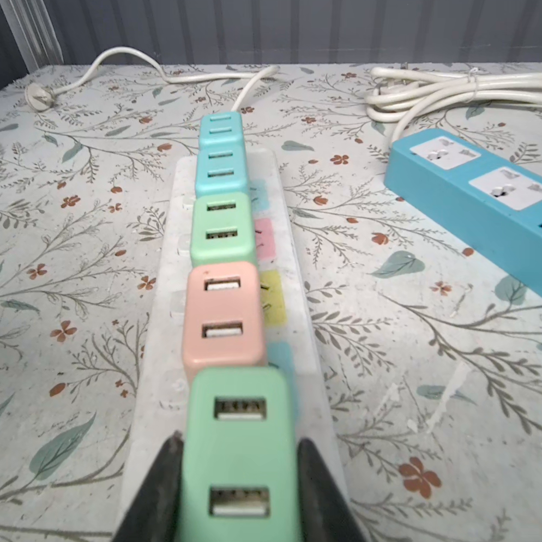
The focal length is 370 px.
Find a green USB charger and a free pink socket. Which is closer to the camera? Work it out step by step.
Green USB charger: at (240, 538), depth ~ 7.0 cm
Free pink socket: at (222, 308), depth ~ 12.0 cm
Comparison: 7.0 < 12.0
Closer: green USB charger
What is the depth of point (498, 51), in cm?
47.5
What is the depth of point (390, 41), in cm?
50.3
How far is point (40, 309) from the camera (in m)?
0.231
